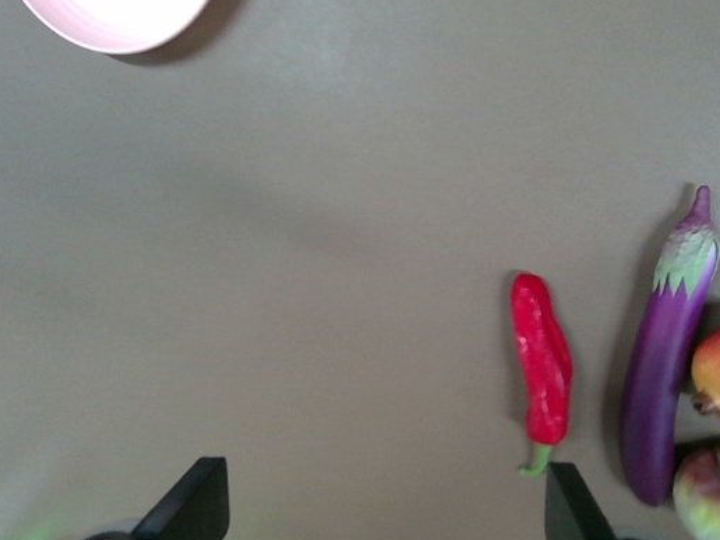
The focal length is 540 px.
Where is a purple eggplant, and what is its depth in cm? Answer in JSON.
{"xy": [691, 253], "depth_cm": 37.0}
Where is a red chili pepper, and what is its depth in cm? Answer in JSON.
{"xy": [546, 359], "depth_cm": 40.6}
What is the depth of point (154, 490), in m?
0.550
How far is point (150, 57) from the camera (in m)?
0.434
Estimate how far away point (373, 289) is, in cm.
45.2
